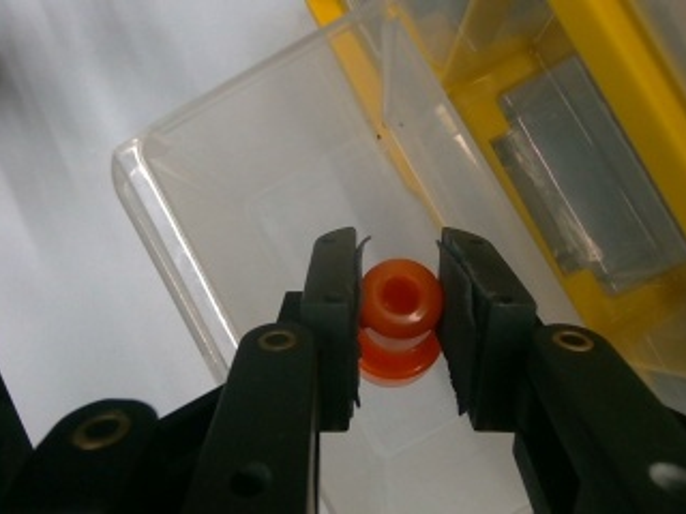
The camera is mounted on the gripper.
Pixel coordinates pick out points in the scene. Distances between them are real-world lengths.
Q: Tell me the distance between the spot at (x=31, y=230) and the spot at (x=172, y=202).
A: Approximately 247 mm.
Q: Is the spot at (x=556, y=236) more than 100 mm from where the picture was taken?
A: Yes.
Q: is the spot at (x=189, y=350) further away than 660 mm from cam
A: No.
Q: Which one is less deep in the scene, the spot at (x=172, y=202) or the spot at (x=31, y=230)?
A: The spot at (x=172, y=202).
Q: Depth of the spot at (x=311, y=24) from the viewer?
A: Approximately 313 mm.
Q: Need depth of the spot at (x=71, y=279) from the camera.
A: Approximately 304 mm.
